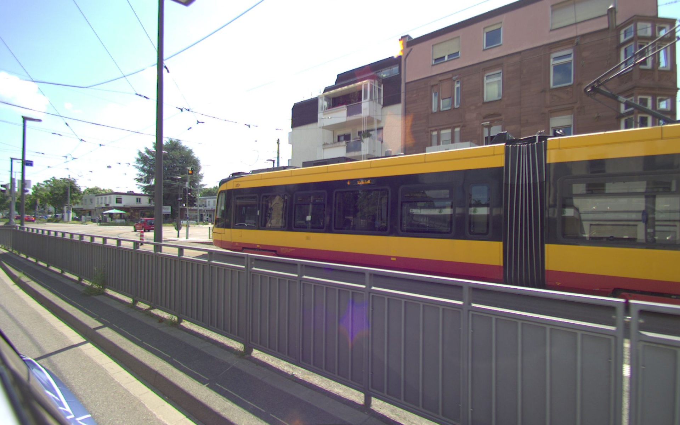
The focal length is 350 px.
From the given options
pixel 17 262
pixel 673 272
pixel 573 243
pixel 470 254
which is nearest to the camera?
pixel 673 272

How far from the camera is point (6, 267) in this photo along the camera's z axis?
354 inches

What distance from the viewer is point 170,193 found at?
3103 inches

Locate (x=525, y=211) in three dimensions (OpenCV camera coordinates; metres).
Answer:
(3.99, 0.00, 7.39)

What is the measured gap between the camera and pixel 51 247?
340 inches

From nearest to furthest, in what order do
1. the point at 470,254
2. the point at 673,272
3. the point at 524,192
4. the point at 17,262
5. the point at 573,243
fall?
the point at 673,272 → the point at 573,243 → the point at 524,192 → the point at 470,254 → the point at 17,262

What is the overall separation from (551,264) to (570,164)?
1.95 meters

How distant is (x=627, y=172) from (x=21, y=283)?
11630 millimetres

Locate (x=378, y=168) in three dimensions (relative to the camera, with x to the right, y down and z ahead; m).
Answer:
(1.22, -1.14, 9.76)

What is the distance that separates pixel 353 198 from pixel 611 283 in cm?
847

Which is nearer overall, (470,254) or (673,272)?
(673,272)

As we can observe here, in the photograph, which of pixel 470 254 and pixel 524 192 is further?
pixel 470 254

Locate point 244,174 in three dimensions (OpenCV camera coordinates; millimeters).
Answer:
(-3822, -1520, 15014)

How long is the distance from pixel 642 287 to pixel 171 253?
51.9 ft

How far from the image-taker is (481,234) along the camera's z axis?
8015mm

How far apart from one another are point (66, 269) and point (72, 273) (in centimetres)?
51

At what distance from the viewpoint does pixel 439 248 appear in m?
8.51

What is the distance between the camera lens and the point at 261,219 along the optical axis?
13203 mm

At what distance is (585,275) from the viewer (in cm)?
663

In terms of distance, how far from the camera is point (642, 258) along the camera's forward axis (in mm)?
6101

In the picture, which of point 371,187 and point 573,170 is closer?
point 573,170

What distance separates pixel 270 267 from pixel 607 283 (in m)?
8.81

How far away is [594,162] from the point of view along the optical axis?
21.7 feet
